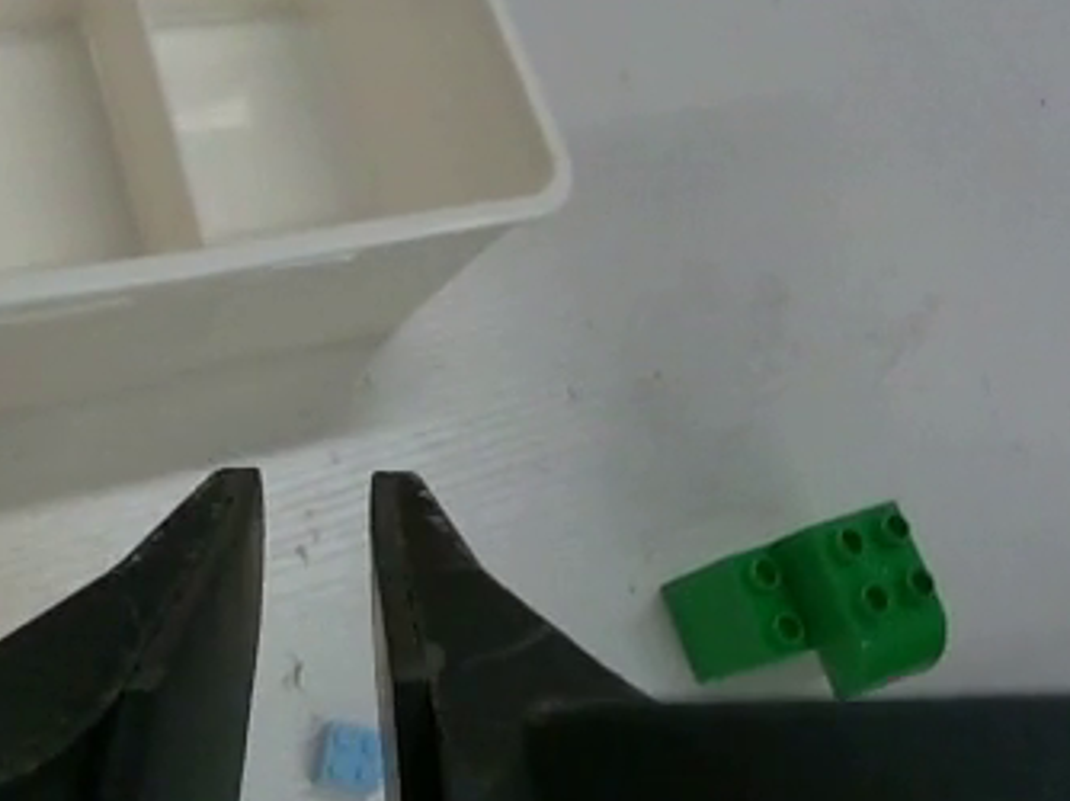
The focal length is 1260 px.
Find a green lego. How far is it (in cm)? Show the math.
Position in the image: (847, 591)
Opposite edges: (691, 663), (931, 574)
Span in pixels = √((931 - 691)² + (663 - 574)²) = 256 px
Real span ≈ 7.2 cm
Distance = focal length · real span / span in pixels = 1260 · 7.2 / 256 = 35.4 cm
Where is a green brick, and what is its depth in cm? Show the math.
Position in the image: (735, 613)
Opposite edges: (716, 566), (756, 667)
Span in pixels = √((756 - 716)² + (667 - 566)²) = 109 px
Real span ≈ 3.0 cm
Distance = focal length · real span / span in pixels = 1260 · 3.0 / 109 = 34.7 cm
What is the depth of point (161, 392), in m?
0.363
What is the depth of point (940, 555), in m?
0.419
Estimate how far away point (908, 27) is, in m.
0.512
